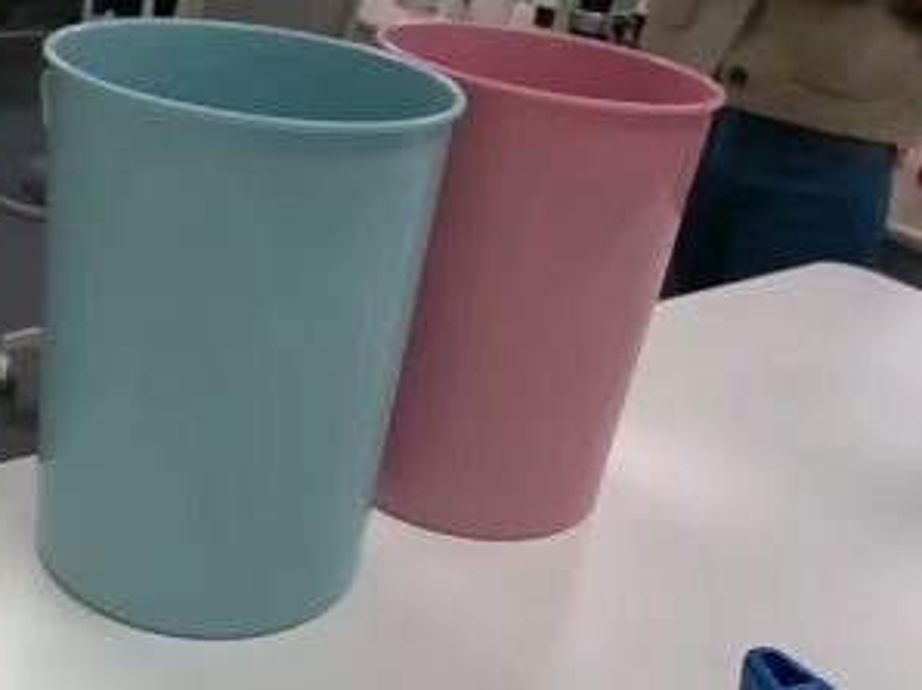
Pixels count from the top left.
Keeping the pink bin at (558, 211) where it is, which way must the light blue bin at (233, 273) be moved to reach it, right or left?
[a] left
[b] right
b

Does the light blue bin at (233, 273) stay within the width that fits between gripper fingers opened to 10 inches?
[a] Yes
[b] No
a

